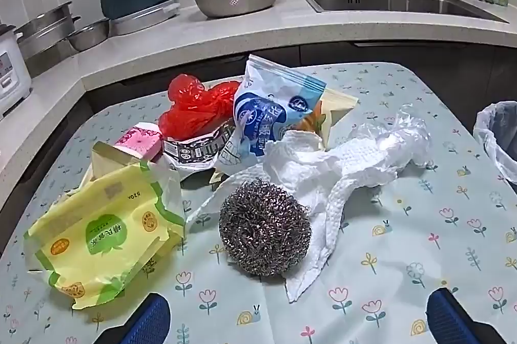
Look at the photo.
### If the round steel-wool scouring ball started tipping sideways toward the yellow-green plastic wrapper, which side of the round steel-wool scouring ball, right or left as the camera sees it, would need a brace?
left

### In a horizontally flipped copy of this photo, which side would the round steel-wool scouring ball be on compared with the yellow-green plastic wrapper, right or left?
left

